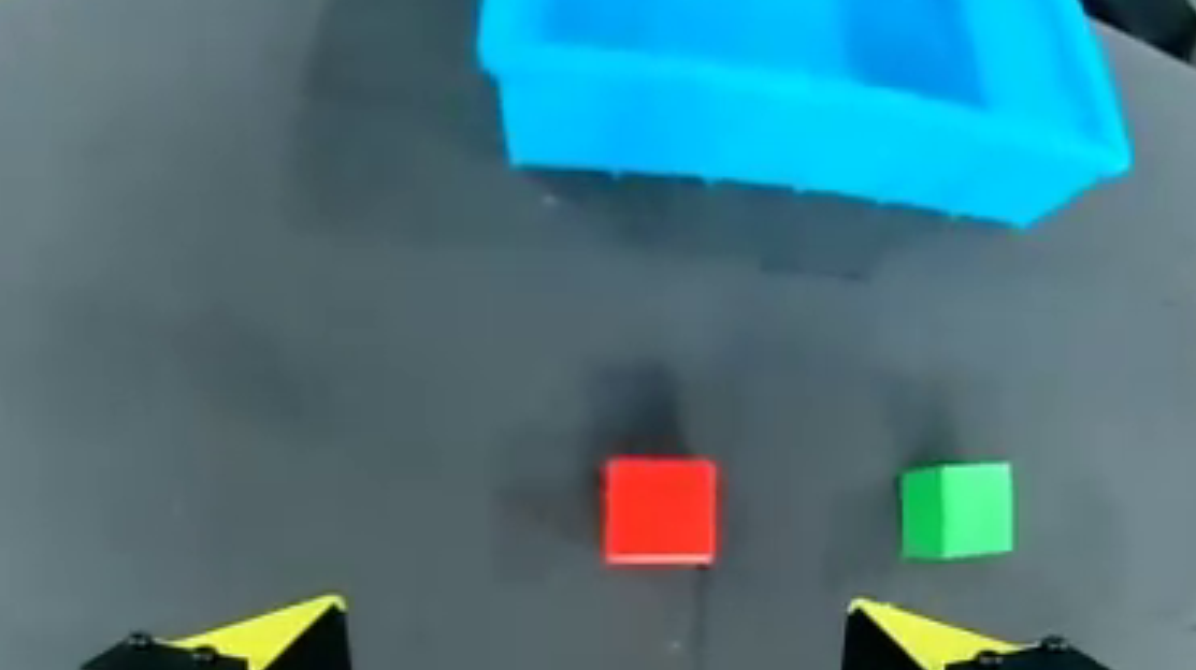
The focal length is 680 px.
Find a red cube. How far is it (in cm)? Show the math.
Pixel: (662, 507)
Edges: (601, 512), (720, 512)
Size in the image = 720 - 601 = 119 px
Actual size ≈ 3.4 cm
Distance from the camera = focal length · actual size / size in the image = 680 · 3.4 / 119 = 19.4 cm
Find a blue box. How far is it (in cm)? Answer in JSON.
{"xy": [778, 149], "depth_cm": 21.6}
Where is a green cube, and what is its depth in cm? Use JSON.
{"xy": [955, 507], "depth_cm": 19.4}
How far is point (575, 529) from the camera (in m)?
0.213
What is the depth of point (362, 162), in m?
0.237
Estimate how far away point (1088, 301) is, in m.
0.247
